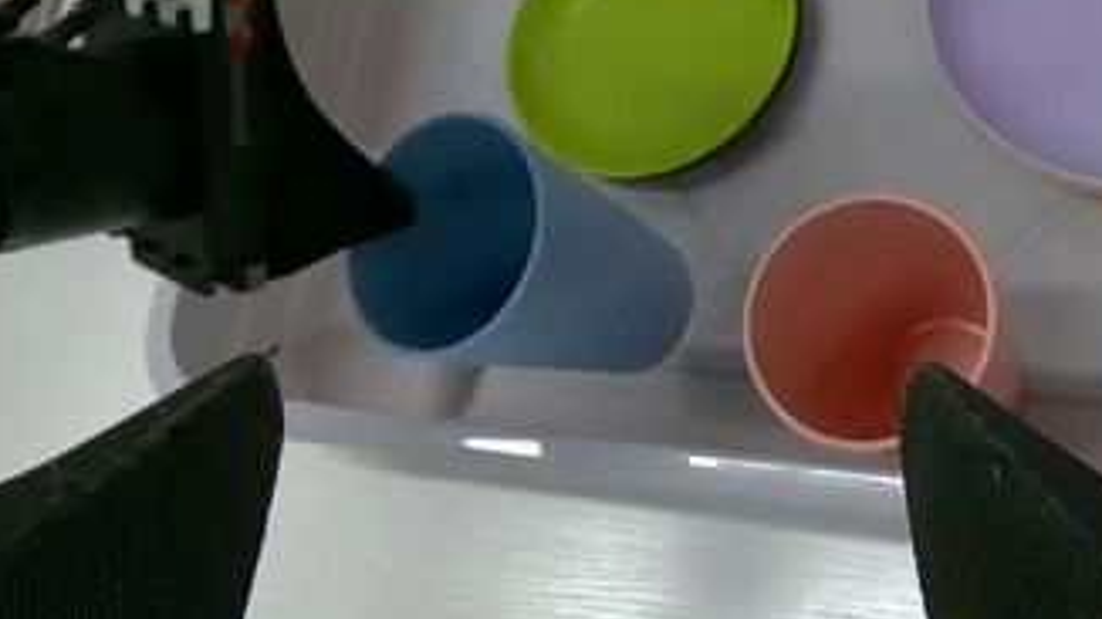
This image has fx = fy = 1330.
**After trading the spots of the coral-pink cup located at (873, 292) and the blue cup located at (566, 295), which way would the coral-pink cup located at (873, 292) have moved in the picture, left or right?**
left

**Keeping the coral-pink cup located at (873, 292) visible while masking the blue cup located at (566, 295), from which side of the image should a card slide in: right or left?**
left

